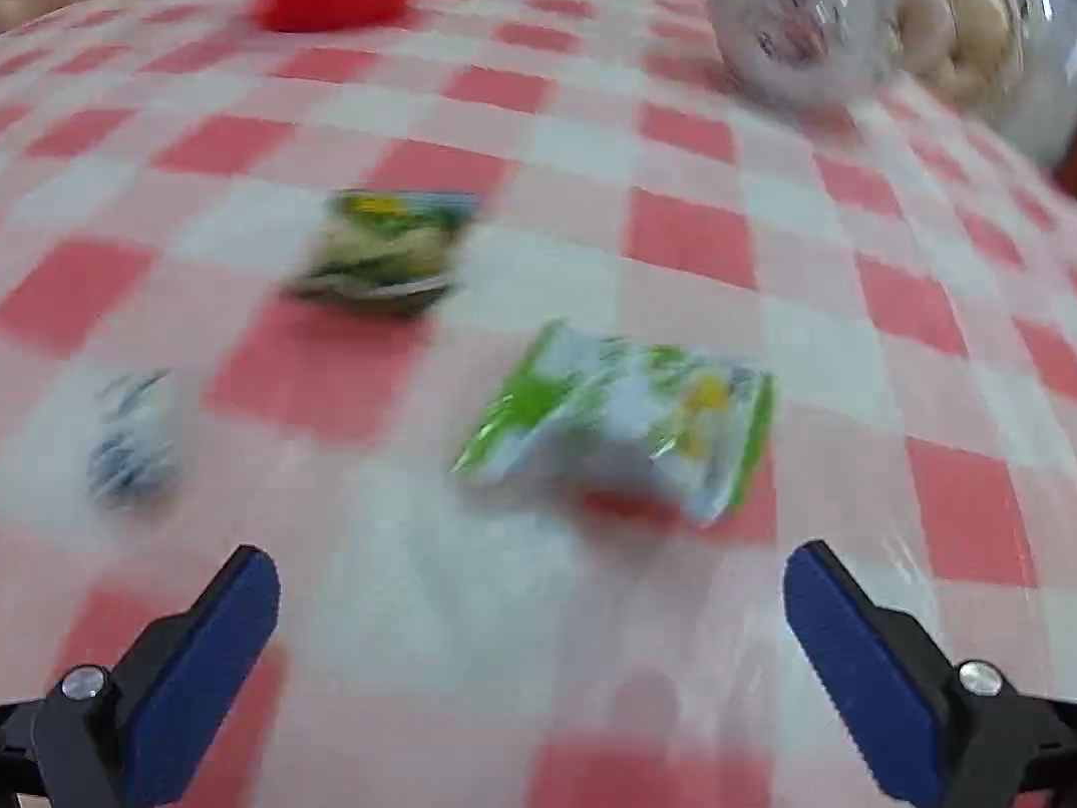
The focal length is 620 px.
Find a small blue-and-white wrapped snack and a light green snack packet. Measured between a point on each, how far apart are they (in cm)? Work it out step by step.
Small blue-and-white wrapped snack: at (135, 436), depth ≈ 14.2 cm
Light green snack packet: at (622, 421), depth ≈ 13.7 cm
Difference across the image ≈ 12.8 cm
Depth difference = 14.2 − 13.7 = 0.5 cm
Total distance = √(difference across the image² + depth difference²) = √(12.8² + 0.5²) = 12.8 cm
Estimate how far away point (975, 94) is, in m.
0.847
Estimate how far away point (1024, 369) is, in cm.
22.7
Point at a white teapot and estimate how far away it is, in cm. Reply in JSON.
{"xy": [797, 10], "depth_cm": 32.6}
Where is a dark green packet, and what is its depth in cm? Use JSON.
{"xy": [386, 251], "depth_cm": 18.1}
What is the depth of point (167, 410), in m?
0.150
